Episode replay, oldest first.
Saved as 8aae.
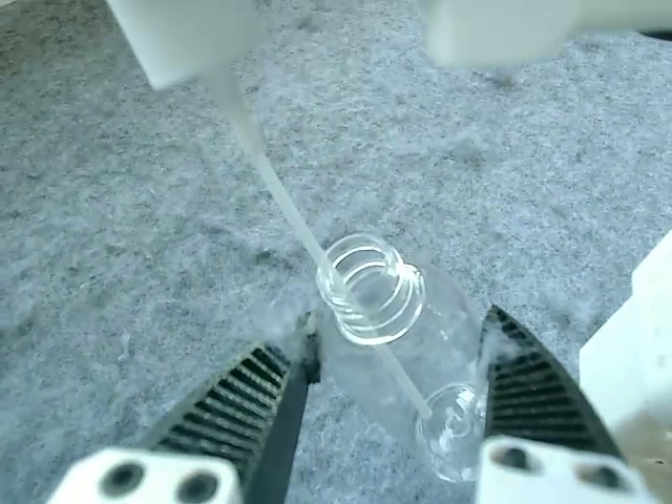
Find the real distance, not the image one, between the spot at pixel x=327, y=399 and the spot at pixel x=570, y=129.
232 millimetres
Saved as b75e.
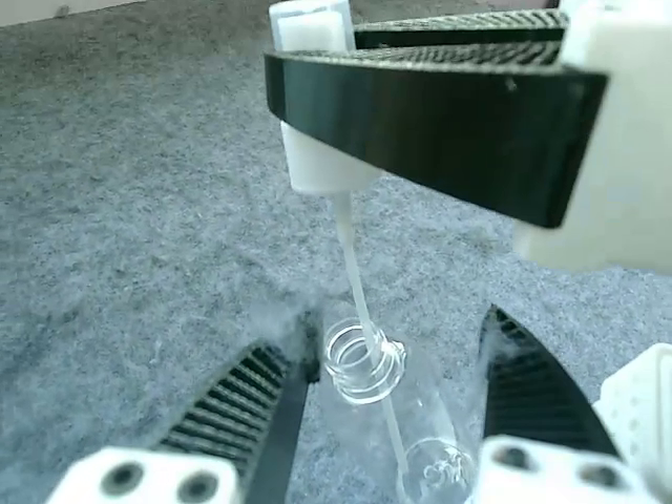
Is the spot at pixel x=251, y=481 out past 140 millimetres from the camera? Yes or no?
no
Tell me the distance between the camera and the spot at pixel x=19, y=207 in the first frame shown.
252 millimetres
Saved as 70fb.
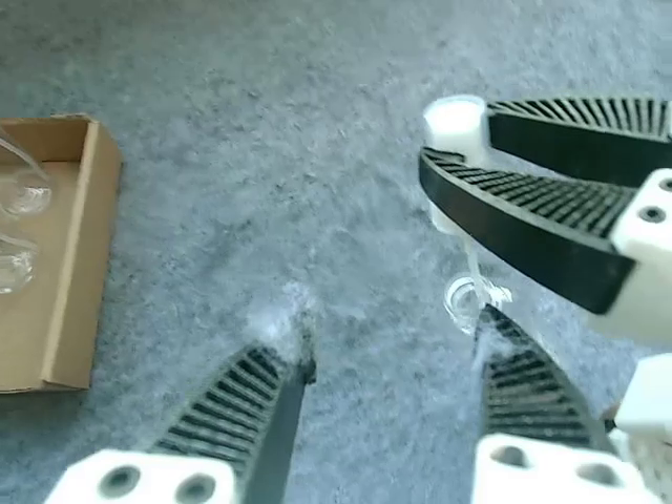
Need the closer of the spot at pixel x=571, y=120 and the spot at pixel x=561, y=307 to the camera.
the spot at pixel x=571, y=120
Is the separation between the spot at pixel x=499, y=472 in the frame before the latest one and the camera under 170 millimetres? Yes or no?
yes
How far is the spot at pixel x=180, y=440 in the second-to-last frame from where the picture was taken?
82 millimetres
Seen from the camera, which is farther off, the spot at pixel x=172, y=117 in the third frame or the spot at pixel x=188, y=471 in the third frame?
the spot at pixel x=172, y=117 in the third frame
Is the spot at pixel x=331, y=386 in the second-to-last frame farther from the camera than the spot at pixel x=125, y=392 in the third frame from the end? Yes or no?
yes
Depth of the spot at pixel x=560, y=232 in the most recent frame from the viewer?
101 millimetres
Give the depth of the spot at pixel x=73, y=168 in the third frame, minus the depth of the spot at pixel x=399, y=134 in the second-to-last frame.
227 millimetres
